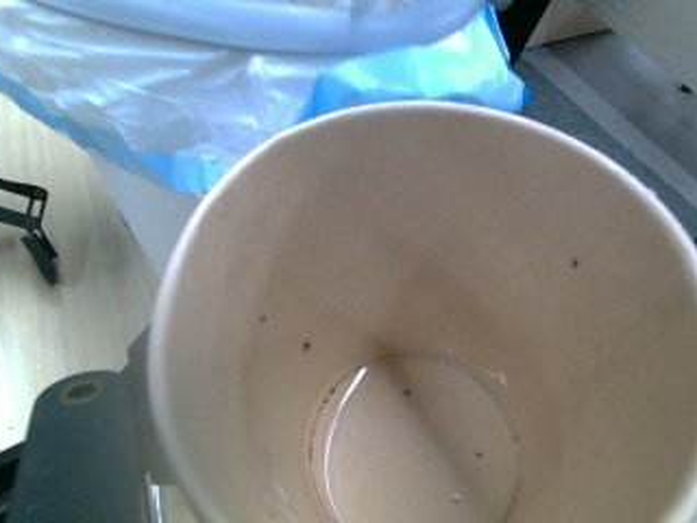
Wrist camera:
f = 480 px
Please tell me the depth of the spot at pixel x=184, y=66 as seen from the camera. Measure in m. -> 0.159 m
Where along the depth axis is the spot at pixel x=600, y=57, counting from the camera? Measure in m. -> 1.907 m
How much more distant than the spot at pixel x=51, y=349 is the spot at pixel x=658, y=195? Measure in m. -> 1.143 m
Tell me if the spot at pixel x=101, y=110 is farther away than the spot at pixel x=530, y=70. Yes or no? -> No
